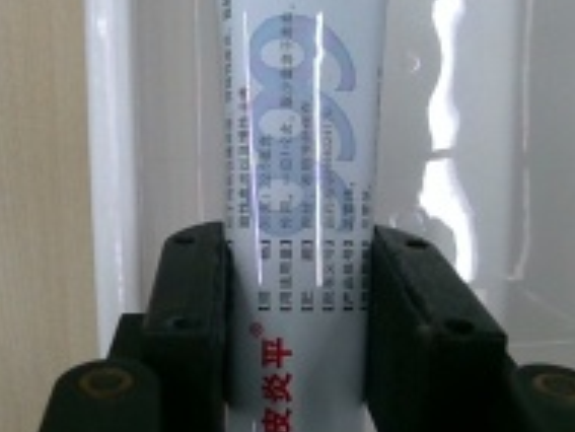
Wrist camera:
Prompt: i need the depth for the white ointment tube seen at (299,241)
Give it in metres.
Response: around 0.092 metres

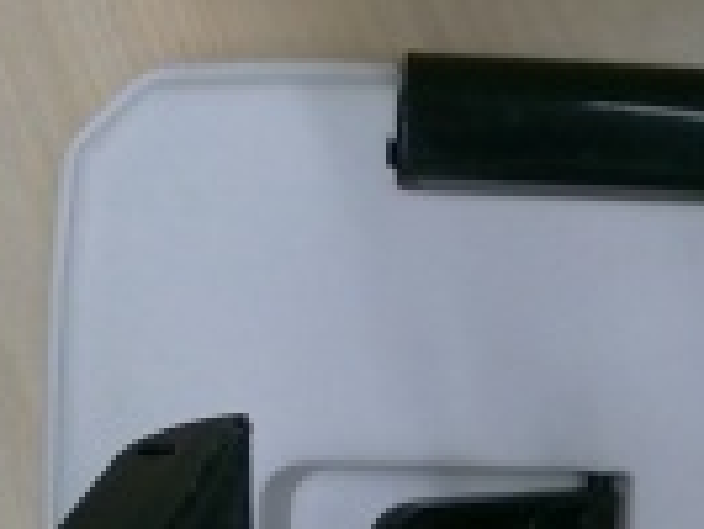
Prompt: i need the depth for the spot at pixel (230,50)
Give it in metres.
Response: around 0.216 metres

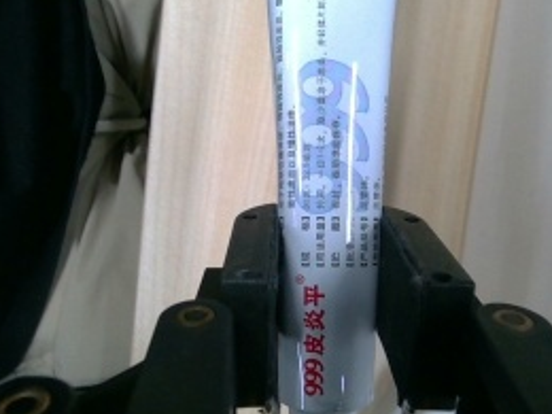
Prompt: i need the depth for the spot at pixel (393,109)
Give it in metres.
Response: around 0.218 metres

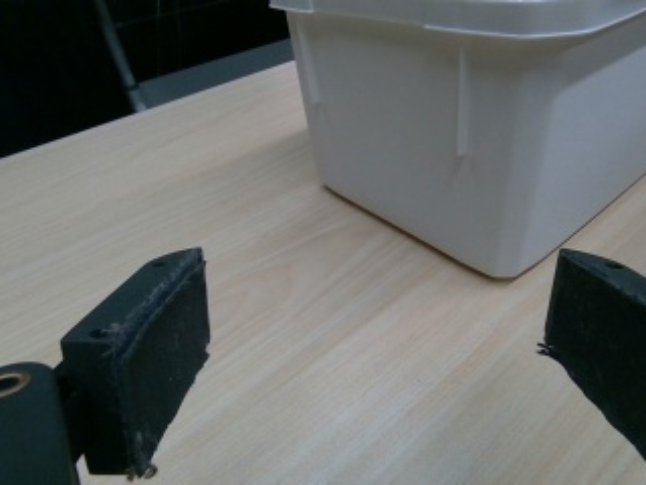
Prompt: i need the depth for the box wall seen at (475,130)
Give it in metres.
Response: around 0.189 metres

